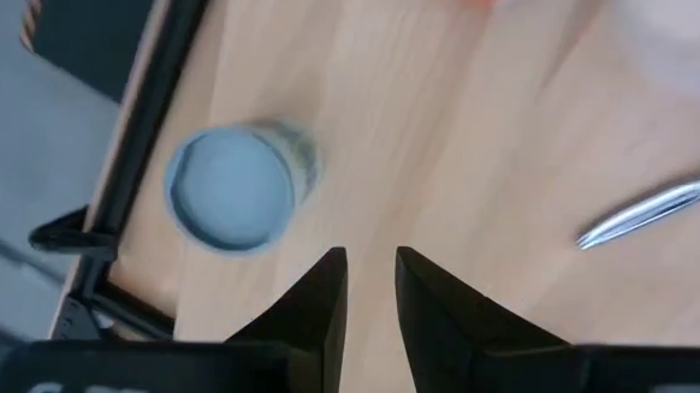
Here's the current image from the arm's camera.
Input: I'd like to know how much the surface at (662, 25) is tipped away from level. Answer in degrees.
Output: 4 deg
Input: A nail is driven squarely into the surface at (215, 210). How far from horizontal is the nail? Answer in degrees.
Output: 85 deg
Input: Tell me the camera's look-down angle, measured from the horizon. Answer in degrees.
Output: 73 deg
